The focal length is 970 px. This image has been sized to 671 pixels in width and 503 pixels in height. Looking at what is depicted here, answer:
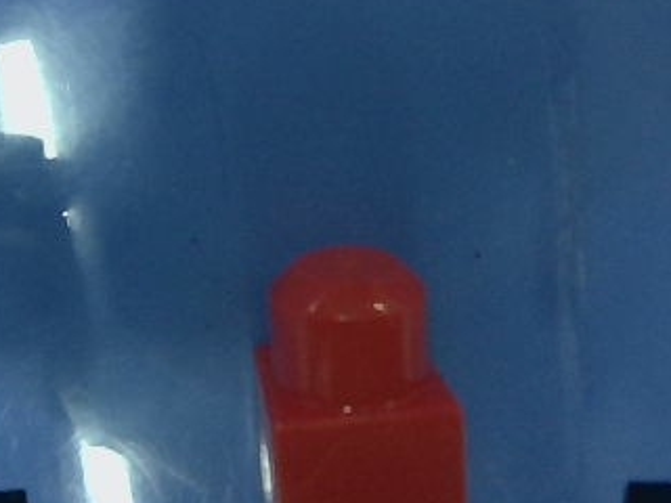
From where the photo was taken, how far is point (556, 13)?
0.176 m

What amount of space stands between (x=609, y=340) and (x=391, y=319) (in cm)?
5.6

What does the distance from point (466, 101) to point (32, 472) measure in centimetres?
10.7

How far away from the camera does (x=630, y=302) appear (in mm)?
198

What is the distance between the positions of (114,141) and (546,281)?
0.087 metres

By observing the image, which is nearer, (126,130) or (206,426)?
(126,130)

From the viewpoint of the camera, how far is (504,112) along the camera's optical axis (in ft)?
0.592

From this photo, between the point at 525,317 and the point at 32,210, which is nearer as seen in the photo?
the point at 32,210

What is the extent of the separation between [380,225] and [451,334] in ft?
0.088

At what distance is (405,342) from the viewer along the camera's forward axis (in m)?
0.168

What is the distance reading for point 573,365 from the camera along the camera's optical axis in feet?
0.656

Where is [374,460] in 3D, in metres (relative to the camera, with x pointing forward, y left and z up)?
(0.164, -0.006, -0.034)

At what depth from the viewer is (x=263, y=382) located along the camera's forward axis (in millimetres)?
174

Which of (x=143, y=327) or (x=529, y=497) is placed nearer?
(x=143, y=327)

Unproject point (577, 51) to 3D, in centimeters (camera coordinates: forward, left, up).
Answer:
(17.9, -4.4, 3.7)

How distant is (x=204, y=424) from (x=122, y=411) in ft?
0.052

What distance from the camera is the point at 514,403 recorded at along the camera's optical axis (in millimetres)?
200

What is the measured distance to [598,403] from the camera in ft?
0.668

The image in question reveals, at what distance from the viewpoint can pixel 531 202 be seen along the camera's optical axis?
0.187m

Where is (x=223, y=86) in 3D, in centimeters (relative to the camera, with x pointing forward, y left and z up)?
(16.9, 2.0, 2.9)
